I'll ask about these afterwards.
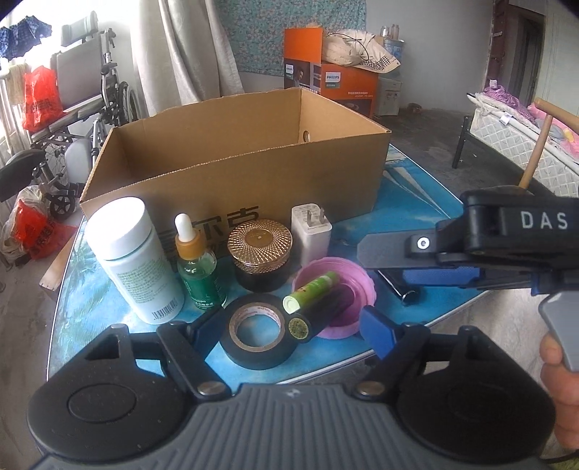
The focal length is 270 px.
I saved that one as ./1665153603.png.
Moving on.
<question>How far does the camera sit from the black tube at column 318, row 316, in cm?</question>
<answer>18 cm.</answer>
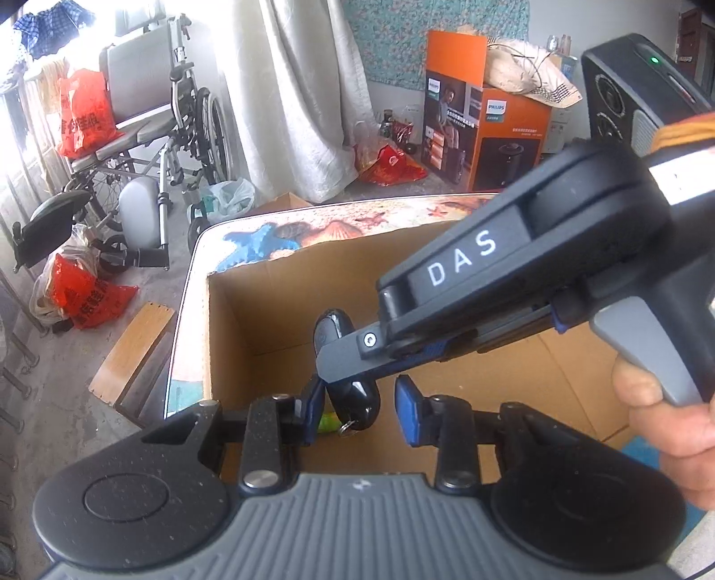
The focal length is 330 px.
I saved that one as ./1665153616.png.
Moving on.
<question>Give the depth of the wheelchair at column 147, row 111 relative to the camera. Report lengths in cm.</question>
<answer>112 cm.</answer>
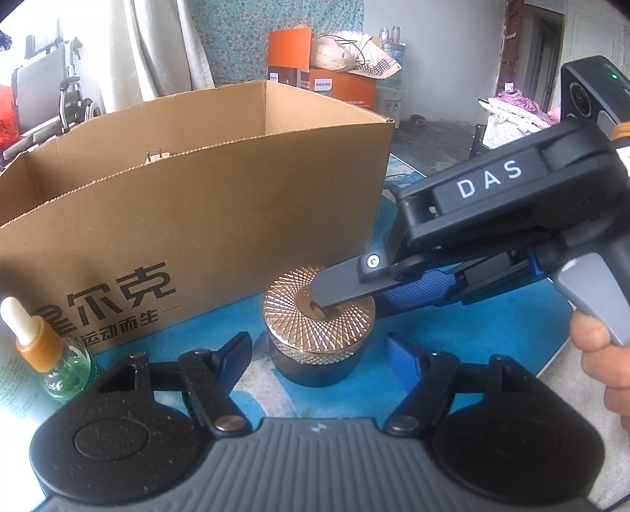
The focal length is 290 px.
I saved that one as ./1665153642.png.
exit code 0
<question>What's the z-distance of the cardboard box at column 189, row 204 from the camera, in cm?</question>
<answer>14 cm.</answer>
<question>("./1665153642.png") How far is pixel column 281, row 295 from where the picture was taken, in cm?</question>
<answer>14 cm.</answer>
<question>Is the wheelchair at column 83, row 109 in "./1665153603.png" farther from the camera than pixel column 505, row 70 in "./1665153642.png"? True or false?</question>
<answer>False.</answer>
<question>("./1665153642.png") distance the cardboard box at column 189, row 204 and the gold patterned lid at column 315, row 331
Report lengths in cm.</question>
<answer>9 cm.</answer>
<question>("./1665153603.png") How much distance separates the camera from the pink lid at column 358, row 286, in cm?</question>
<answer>24 cm.</answer>
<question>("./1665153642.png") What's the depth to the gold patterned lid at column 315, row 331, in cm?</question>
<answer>13 cm.</answer>
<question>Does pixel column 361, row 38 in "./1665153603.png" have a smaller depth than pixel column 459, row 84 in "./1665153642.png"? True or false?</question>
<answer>True.</answer>
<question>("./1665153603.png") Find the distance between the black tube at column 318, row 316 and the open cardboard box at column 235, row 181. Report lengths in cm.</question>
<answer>13 cm.</answer>
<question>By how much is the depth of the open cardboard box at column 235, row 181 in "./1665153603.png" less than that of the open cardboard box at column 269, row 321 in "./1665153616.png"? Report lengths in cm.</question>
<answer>8 cm.</answer>
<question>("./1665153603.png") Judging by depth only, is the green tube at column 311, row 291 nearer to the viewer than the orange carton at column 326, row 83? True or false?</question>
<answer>True.</answer>
